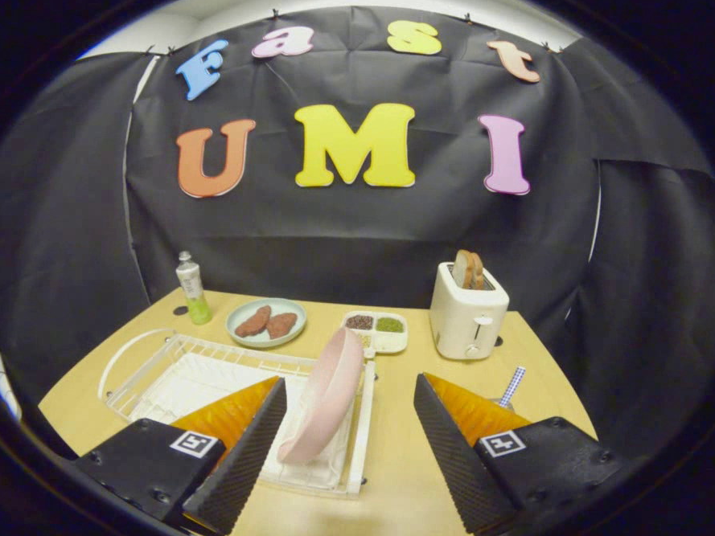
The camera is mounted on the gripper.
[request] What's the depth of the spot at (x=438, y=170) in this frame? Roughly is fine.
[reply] I'd say 27in.
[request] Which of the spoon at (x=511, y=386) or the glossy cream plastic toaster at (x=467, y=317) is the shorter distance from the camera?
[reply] The nearer one is the spoon.
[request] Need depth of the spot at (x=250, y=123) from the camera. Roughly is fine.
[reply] Estimated at 25in.
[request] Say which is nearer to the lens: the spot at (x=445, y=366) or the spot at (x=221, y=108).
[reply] The spot at (x=445, y=366) is closer to the camera.
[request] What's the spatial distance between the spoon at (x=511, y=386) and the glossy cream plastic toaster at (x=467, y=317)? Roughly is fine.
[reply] Best guess: 9in.
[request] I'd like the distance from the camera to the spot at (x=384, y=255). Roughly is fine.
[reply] 31in, roughly.
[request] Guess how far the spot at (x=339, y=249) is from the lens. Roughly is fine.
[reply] The spot at (x=339, y=249) sits about 31in away.
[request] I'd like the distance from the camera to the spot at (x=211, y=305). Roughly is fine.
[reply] That's 27in.
